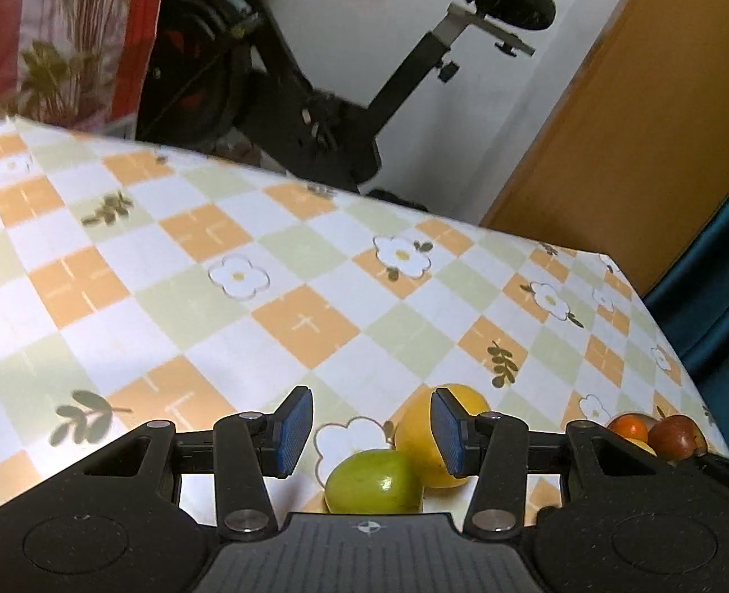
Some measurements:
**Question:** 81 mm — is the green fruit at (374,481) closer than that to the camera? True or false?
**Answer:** False.

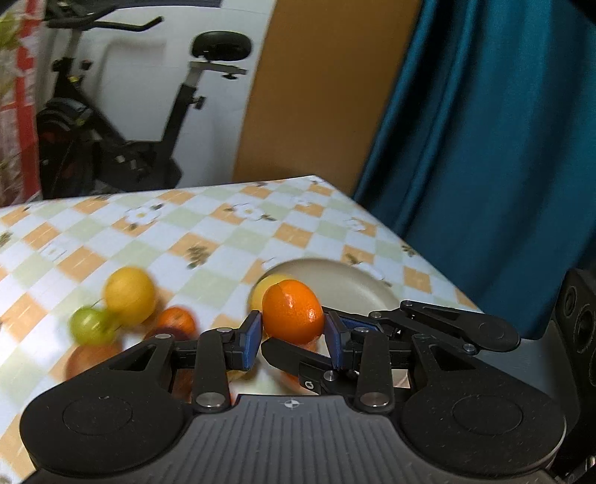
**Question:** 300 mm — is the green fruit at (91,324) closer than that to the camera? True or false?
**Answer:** True.

